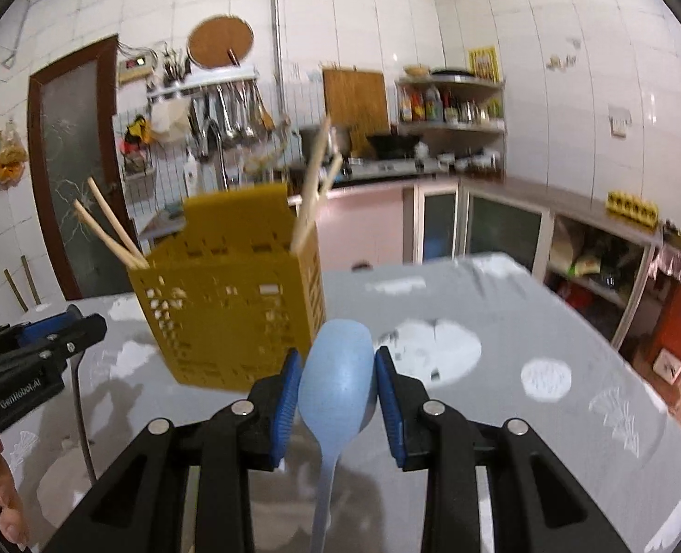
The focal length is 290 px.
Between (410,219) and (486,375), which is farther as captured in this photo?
(410,219)

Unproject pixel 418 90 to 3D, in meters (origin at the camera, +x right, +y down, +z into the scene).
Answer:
(0.539, -1.269, 1.596)

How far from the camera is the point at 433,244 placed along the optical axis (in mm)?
1478

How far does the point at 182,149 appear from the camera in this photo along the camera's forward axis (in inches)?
48.31

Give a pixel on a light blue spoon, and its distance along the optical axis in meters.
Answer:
(337, 379), 0.097 meters

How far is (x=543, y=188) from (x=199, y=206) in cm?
161.0

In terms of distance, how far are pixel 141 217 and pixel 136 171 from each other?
321 mm

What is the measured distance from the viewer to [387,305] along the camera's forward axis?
34.0 centimetres

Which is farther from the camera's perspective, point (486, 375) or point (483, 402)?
point (486, 375)

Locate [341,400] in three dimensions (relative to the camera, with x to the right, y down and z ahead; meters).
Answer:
(0.000, 0.043, 0.092)

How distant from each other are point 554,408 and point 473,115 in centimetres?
184.3

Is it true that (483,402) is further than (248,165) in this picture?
No

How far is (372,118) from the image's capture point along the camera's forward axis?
1.609 metres

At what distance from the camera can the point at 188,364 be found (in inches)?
8.89

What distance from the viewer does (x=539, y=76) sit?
1092mm

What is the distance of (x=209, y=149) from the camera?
47.53 inches

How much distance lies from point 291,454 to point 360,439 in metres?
0.052

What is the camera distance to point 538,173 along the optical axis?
4.600 feet
